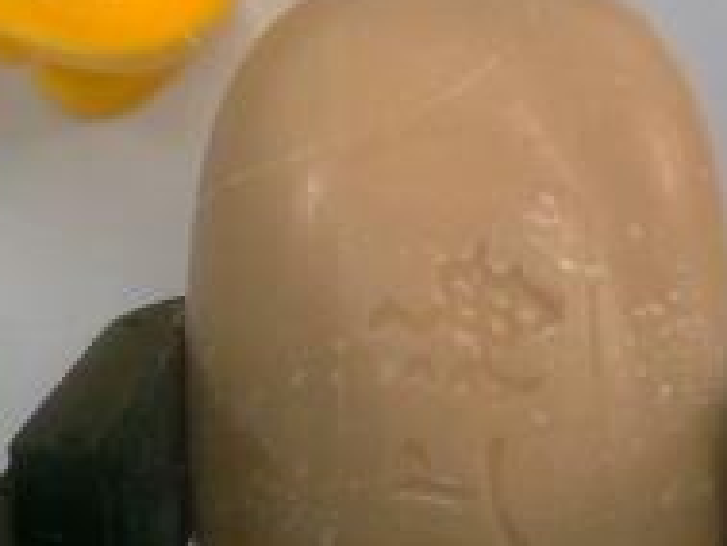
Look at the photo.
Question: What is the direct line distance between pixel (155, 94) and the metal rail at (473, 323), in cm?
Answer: metal rail not visible

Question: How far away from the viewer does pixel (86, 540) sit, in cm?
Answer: ~6.8 cm

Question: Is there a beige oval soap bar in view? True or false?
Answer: true

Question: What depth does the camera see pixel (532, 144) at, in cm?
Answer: ~7.9 cm

